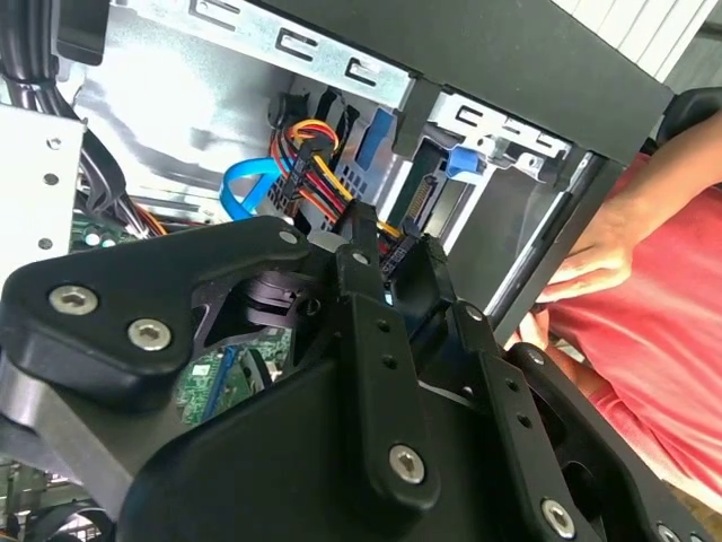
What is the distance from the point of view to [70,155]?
0.380 feet

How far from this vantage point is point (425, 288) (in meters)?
0.14

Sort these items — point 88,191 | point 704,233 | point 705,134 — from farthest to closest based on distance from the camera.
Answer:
point 704,233, point 705,134, point 88,191

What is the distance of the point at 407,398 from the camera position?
75 millimetres

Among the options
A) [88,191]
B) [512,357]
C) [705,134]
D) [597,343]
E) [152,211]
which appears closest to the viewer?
[512,357]

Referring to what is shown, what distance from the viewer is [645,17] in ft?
1.33

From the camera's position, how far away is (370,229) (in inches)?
5.36

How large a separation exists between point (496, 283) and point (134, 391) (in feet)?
0.67

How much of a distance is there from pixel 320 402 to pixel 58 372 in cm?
3.9

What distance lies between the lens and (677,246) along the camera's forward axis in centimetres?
63.7

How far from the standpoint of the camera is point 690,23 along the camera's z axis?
433 mm

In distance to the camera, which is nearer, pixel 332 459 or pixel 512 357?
pixel 332 459

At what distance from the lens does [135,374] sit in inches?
2.41

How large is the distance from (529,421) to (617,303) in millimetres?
710

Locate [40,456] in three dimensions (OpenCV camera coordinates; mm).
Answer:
(-48, 28, 67)

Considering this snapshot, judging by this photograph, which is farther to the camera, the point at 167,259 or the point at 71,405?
the point at 167,259

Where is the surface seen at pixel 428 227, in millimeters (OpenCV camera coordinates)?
(31, -19, 204)

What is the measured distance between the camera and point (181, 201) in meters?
0.31

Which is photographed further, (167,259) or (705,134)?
(705,134)

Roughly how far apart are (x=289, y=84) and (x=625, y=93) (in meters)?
0.20

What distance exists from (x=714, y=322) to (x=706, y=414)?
0.14m

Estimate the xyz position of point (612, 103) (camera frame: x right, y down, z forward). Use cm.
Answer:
(10.4, -6.8, 18.2)

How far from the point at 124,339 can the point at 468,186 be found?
0.17 m
